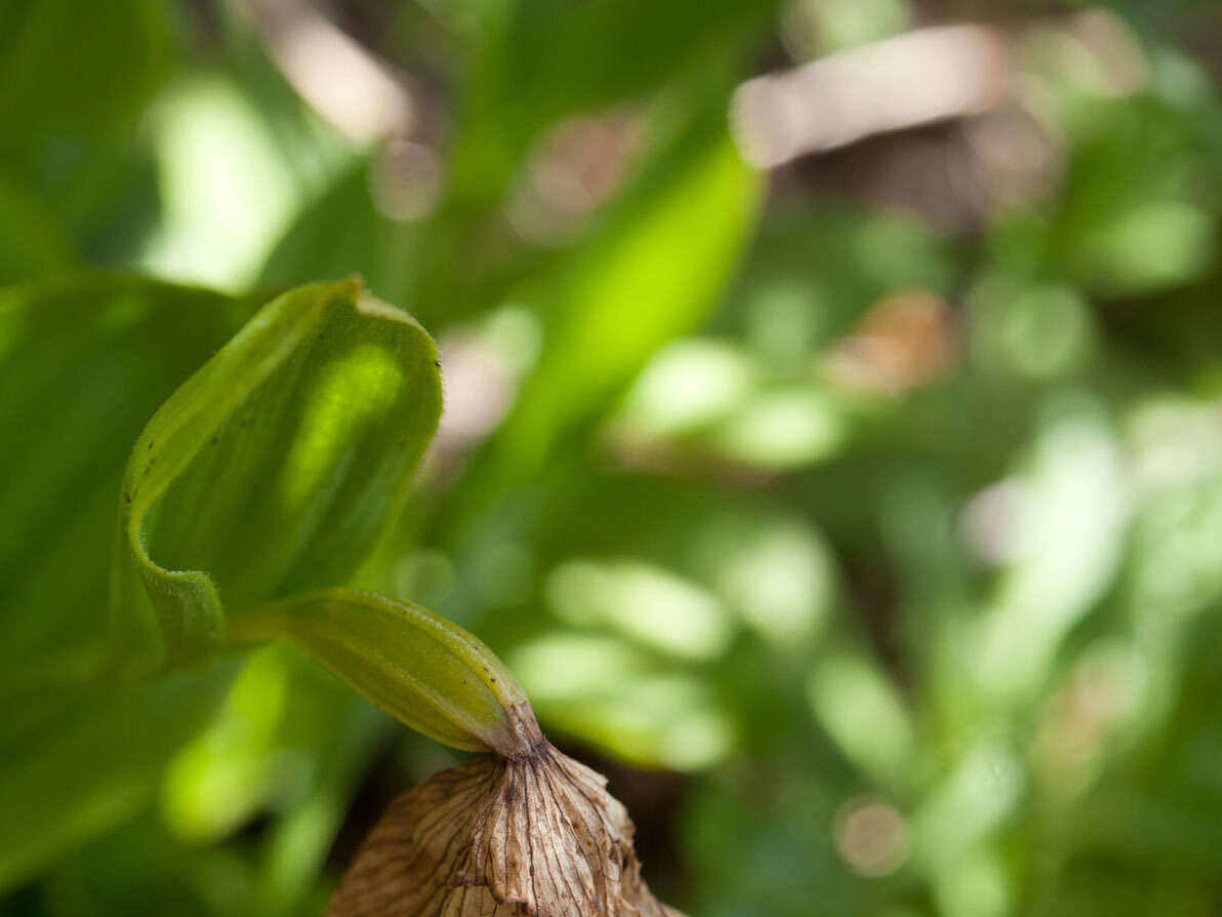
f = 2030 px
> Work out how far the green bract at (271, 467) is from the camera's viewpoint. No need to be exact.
5 inches
